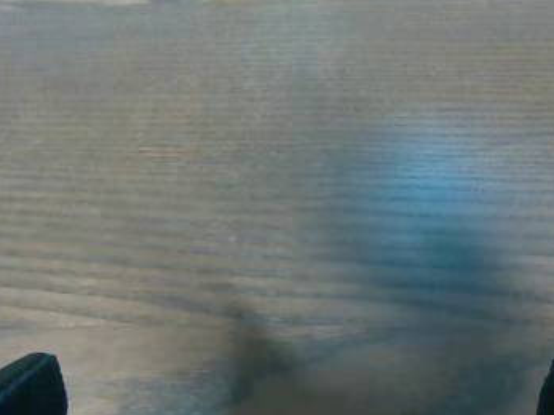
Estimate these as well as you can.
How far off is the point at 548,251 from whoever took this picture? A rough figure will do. About 8 in.
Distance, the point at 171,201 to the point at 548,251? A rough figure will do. About 6 in.
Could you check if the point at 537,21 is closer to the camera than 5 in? Nope.
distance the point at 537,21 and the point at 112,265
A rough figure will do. About 9 in.
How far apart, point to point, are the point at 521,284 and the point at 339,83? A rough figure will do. About 5 in.
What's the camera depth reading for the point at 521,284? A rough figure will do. About 7 in.
